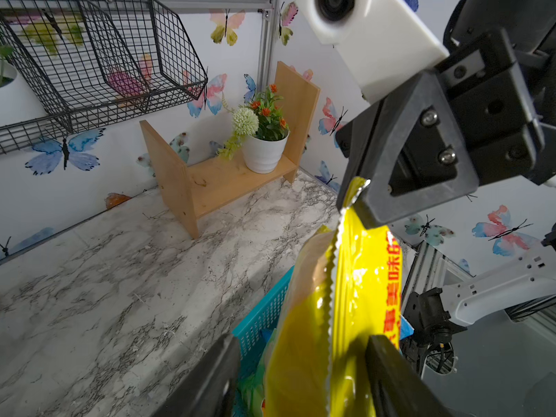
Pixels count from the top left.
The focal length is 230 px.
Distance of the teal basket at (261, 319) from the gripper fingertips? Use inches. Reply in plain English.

Around 14.6 inches to the teal basket.

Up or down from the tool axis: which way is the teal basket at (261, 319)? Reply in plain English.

You'd move down.

